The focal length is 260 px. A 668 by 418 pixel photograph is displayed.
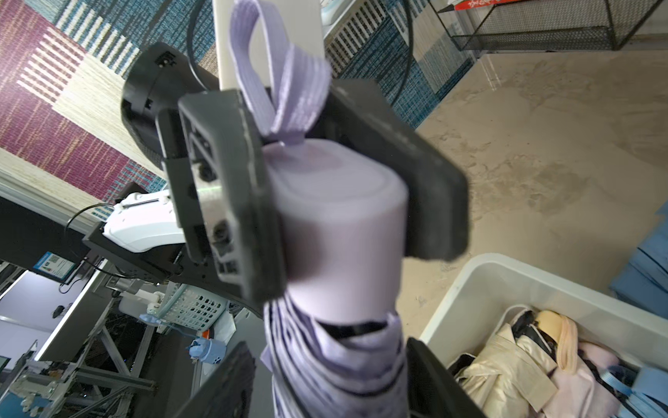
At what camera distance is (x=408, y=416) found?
0.080 m

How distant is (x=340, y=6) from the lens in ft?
1.751

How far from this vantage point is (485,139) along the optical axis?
56.5 cm

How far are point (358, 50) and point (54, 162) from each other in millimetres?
770

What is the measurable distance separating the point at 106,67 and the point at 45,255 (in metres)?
0.510

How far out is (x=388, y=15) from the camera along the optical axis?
0.665m

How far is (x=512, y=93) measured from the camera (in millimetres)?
579

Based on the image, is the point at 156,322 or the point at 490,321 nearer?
the point at 490,321

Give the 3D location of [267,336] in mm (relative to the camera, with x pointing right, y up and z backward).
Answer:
(-21, -38, -83)

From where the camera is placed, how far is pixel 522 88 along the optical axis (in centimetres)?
56.9

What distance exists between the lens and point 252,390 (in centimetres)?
8.0

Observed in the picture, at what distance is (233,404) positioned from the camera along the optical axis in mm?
68

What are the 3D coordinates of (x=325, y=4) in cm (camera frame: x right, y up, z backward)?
(-1.8, 39.0, -53.1)

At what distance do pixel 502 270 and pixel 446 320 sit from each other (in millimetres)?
78

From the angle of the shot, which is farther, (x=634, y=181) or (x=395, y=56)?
(x=395, y=56)

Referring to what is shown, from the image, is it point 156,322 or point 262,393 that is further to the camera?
point 156,322

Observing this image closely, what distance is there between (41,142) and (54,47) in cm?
19.6
